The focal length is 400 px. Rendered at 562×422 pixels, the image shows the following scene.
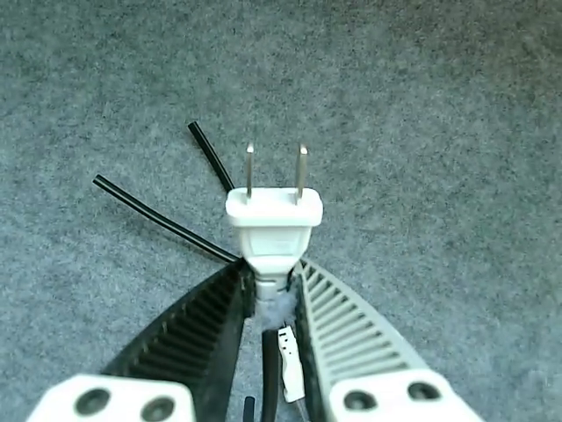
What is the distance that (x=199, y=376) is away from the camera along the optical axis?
0.081 metres

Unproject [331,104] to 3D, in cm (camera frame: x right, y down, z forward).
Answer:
(3.0, -6.4, 23.9)

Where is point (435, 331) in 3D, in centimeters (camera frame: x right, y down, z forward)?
(9.2, 7.1, 23.5)

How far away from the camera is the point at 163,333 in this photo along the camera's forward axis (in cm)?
9.1

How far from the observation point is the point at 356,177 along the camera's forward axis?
0.779 feet

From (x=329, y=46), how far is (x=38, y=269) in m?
0.215

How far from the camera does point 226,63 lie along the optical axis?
0.237 m

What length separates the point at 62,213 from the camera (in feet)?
0.758

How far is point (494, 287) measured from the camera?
0.237 m

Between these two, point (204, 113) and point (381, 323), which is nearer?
point (381, 323)

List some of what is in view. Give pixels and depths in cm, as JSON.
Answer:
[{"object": "held plug", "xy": [273, 220], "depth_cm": 10.4}]

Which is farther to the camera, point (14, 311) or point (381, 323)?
point (14, 311)

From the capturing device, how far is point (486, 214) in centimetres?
23.9

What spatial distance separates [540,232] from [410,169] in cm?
8.7

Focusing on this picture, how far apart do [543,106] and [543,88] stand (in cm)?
1.1

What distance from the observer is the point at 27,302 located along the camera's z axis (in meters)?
0.228

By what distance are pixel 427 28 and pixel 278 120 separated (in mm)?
107
